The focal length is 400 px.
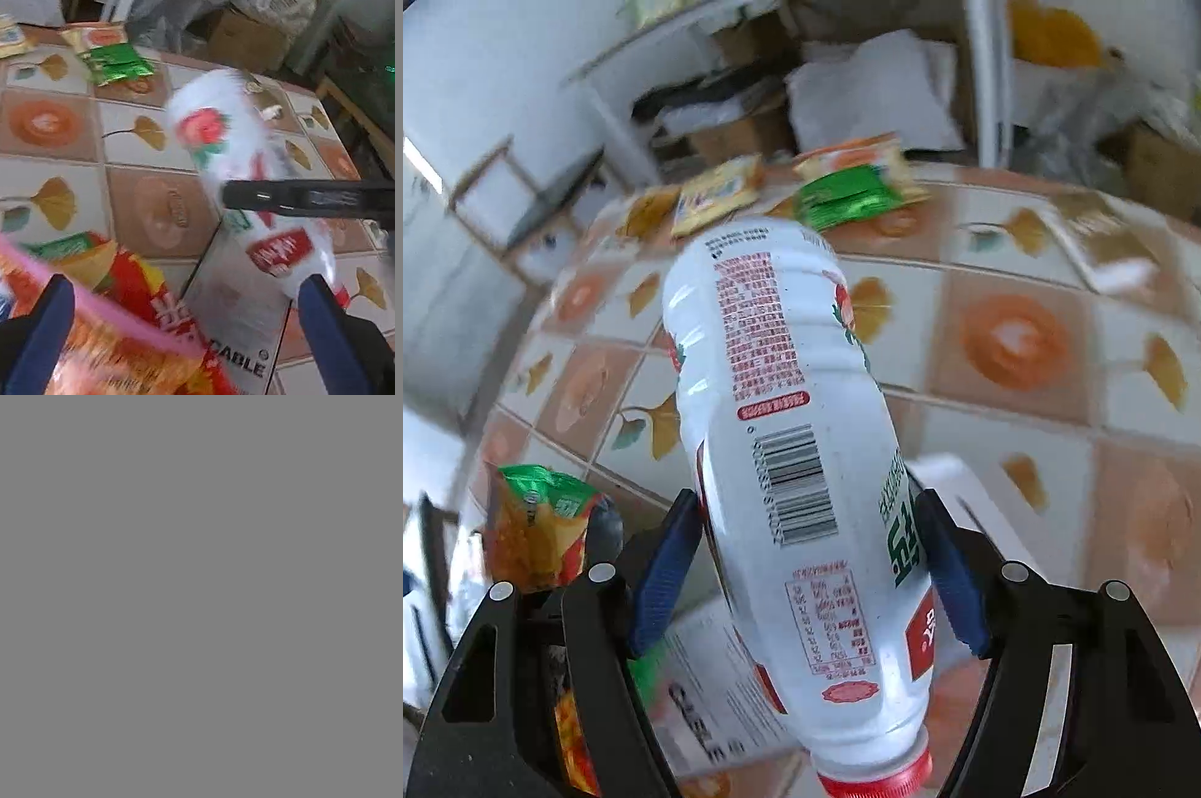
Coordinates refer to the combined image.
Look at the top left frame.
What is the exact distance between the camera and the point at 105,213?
0.310 m

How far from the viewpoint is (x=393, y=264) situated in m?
0.231

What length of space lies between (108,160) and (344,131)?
5.038ft

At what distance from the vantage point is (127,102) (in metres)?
0.423

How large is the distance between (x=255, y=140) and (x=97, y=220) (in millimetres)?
145

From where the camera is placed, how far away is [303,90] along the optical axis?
0.638m

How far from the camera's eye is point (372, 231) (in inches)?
17.81

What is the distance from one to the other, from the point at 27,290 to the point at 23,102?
249mm

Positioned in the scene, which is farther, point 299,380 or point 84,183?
point 84,183

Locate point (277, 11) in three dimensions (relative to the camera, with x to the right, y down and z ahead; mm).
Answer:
(389, -881, 1707)

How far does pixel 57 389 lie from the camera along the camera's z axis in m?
0.153

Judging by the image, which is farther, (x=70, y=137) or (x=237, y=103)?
(x=70, y=137)

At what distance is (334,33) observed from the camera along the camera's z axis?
1.497m

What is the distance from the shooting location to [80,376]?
6.07 inches

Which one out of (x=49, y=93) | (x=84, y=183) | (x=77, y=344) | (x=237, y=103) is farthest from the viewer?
(x=49, y=93)

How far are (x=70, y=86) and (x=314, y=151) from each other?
32.7 centimetres

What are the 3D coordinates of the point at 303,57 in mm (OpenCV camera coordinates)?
(523, -683, 1801)
